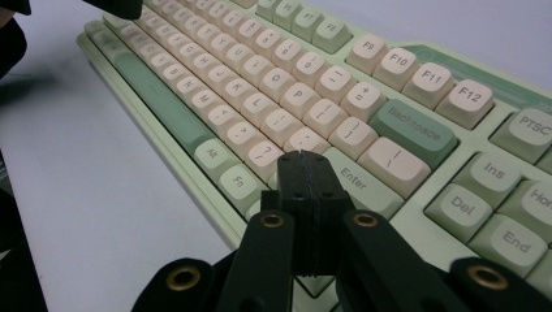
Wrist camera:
- the green Backspace key near (413,129), width
Round it. Spell it out.
- Two centimetres.
- wondering how long the green Backspace key near (413,129) is
Round it. Spell it out.
- Four centimetres.
- Let me check the distance from the Enter key near (354,180) to the green Backspace key near (413,129). Round it. Spell it out.
- Four centimetres.
